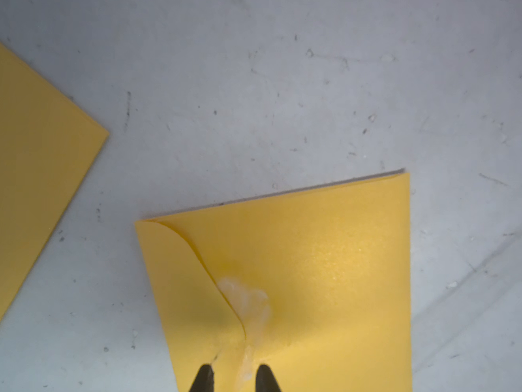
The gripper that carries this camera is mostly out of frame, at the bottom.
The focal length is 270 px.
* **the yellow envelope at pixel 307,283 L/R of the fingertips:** right
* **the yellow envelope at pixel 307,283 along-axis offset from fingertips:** 3 cm
